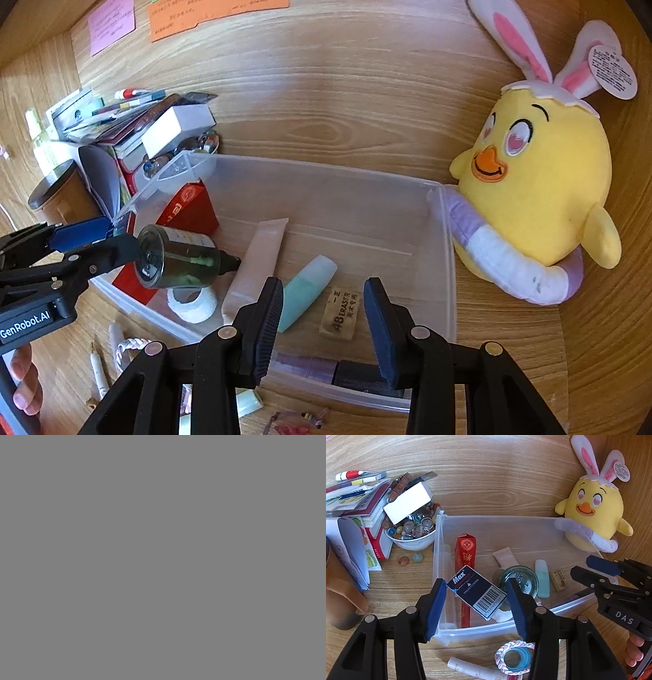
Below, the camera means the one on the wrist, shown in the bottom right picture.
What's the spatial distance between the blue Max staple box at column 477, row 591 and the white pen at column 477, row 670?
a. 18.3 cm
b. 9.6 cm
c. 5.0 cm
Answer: b.
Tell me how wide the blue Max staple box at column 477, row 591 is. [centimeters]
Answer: 2.7 cm
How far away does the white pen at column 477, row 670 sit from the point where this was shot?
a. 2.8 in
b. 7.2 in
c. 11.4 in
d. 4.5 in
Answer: d.
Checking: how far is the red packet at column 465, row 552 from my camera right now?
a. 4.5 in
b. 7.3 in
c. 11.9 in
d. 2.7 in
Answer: b.
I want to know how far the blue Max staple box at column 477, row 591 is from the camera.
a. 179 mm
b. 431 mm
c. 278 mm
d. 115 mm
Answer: d.
